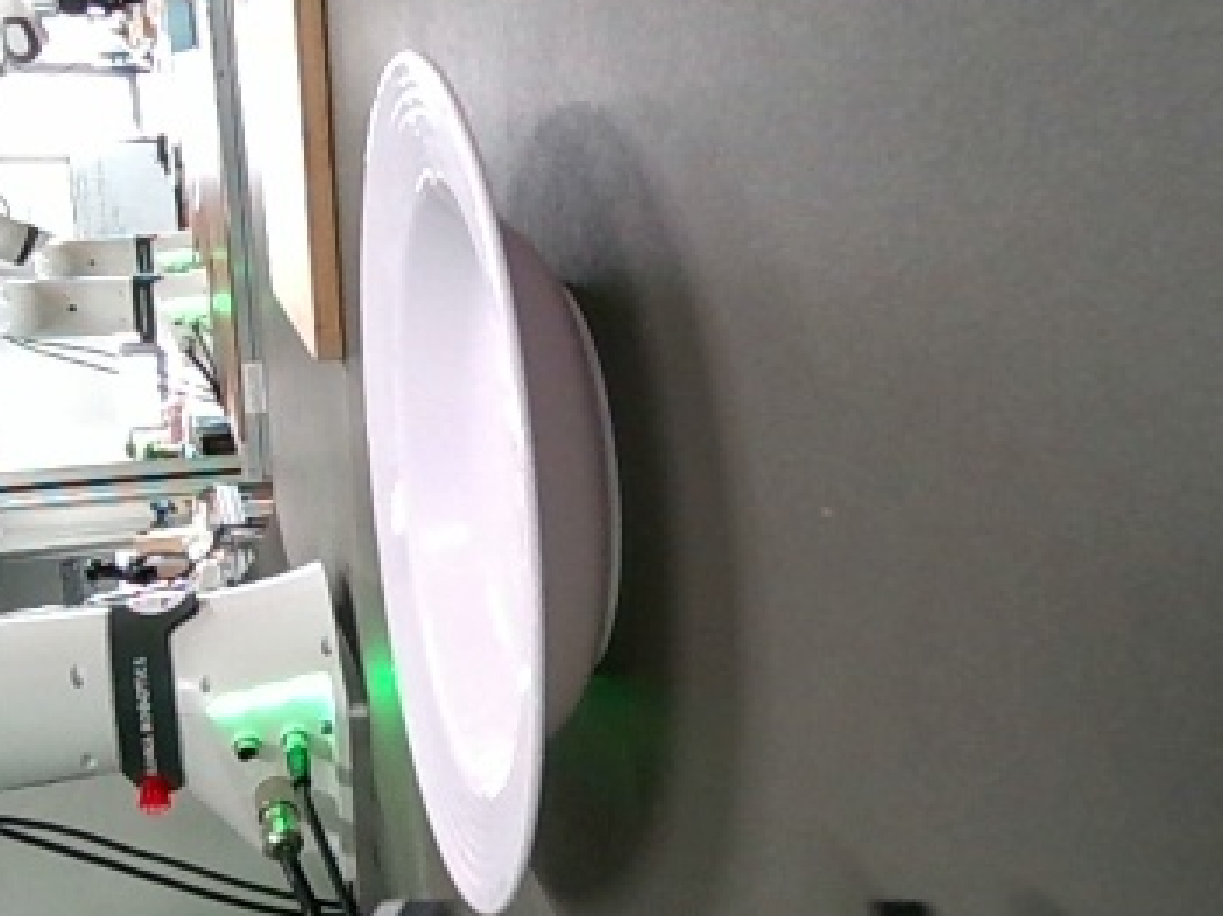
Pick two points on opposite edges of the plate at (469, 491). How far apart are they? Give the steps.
True span ~ 15.8 cm
Edge pixels: (465, 119), (524, 875)
Apparent span = sqrt((524 - 465)**2 + (875 - 119)**2) = 758 px
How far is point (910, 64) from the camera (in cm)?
18.1
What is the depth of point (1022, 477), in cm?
16.6
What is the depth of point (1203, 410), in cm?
13.6
